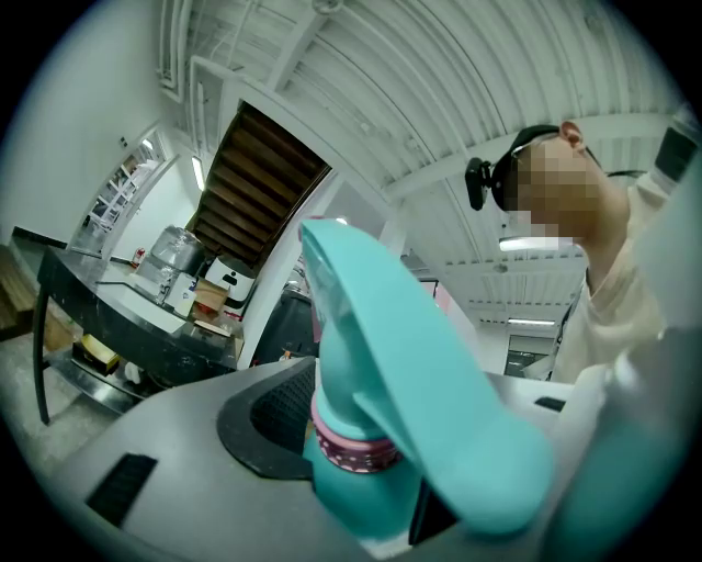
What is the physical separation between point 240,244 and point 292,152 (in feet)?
5.901

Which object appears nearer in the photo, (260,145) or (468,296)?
(260,145)

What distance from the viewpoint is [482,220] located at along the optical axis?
1707 millimetres

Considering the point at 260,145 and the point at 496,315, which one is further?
the point at 496,315

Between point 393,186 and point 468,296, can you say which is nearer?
point 393,186

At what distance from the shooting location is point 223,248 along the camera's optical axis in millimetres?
2414

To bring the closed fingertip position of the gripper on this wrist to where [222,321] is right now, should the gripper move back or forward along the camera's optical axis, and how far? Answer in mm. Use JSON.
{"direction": "forward", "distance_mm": 1130}

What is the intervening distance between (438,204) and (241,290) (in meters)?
2.530

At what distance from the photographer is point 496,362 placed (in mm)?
3936

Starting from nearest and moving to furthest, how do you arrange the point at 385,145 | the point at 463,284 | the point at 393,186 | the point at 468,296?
the point at 385,145
the point at 393,186
the point at 463,284
the point at 468,296

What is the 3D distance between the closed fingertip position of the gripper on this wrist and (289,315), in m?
1.515

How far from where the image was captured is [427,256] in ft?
8.252

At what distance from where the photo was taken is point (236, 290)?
1.587 metres

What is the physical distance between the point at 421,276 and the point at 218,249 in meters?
7.383

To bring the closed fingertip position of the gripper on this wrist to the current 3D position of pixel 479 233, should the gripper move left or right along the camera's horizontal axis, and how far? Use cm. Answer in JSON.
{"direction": "right", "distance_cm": 170.9}

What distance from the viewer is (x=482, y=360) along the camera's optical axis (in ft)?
14.104

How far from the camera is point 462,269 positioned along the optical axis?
2.740 meters

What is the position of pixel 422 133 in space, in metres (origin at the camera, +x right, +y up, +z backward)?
(0.621, 1.306, -1.146)

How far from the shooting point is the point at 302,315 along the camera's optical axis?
153.2cm

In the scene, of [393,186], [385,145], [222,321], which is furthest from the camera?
[393,186]

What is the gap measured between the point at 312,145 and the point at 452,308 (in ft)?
22.265

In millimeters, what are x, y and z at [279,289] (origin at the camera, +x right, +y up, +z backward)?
(-603, -90, -1267)

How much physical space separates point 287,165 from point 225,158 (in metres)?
0.820

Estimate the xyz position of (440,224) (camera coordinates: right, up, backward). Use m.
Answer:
(1.205, 0.748, -2.101)

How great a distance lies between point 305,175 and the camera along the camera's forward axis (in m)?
1.850

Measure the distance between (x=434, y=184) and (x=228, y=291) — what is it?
2.479 metres

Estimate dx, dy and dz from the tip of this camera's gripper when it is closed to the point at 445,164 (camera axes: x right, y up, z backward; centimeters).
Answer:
(84.2, 110.9, -112.9)
